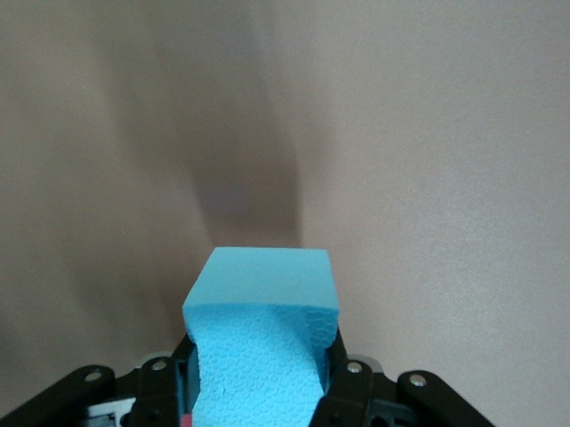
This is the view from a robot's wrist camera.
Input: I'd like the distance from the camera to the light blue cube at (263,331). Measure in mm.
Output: about 125 mm
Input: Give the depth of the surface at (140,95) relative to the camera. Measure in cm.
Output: about 23.2 cm
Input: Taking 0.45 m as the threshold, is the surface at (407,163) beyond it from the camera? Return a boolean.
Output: false
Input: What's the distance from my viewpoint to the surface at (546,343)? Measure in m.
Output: about 0.236 m
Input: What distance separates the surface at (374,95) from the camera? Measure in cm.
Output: about 20.8 cm
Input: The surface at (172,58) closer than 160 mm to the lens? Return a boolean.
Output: false
